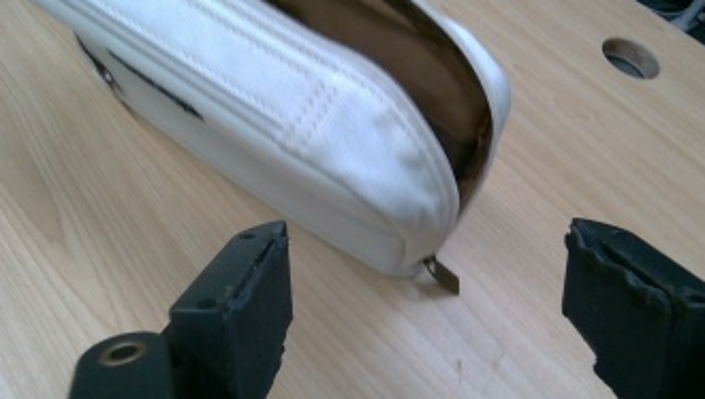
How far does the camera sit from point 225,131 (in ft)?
0.518

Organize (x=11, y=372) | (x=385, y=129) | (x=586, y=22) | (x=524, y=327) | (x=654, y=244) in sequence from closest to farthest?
(x=385, y=129) → (x=11, y=372) → (x=524, y=327) → (x=654, y=244) → (x=586, y=22)

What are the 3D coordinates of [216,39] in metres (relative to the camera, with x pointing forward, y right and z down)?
(0.151, -0.042, -0.050)

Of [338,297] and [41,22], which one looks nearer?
[338,297]

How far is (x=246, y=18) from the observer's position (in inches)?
5.94

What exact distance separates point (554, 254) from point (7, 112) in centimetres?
29.4

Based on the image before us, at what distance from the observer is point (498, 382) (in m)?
0.200

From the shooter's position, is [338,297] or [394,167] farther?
[338,297]

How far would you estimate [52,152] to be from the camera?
240 millimetres

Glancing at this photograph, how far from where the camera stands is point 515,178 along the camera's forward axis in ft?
0.886

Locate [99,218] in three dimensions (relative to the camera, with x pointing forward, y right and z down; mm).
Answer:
(222, -115, 9)

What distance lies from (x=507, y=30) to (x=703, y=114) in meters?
0.162

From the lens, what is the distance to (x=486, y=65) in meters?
0.168

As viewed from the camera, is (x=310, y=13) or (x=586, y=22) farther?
(x=586, y=22)

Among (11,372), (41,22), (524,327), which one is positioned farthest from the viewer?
(41,22)

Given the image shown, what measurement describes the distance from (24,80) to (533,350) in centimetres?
29.9

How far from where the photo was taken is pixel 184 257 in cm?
21.6

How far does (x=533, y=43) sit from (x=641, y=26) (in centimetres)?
12.4

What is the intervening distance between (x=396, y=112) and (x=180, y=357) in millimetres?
96

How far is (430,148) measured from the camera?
145 millimetres

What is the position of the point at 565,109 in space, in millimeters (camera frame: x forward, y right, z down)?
(311, 147, -62)

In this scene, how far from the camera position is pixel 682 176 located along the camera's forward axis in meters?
0.291
